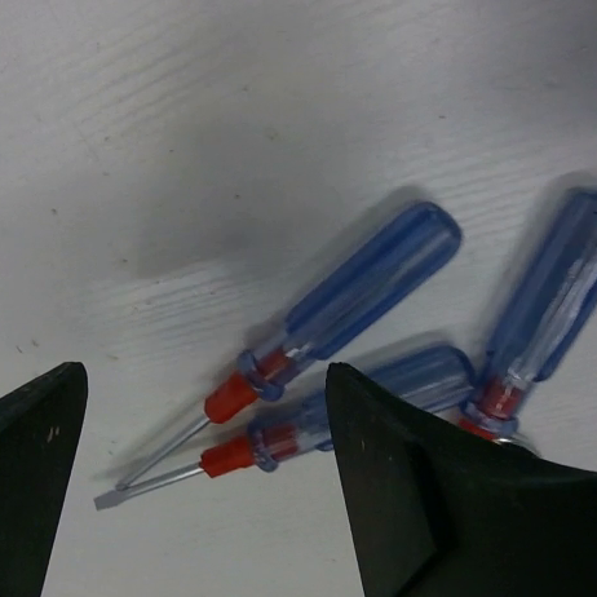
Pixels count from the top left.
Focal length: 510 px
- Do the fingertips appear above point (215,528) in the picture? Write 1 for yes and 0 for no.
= 1
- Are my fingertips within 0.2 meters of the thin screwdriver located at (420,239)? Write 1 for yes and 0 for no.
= 1
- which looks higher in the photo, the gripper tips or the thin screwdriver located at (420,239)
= the thin screwdriver located at (420,239)
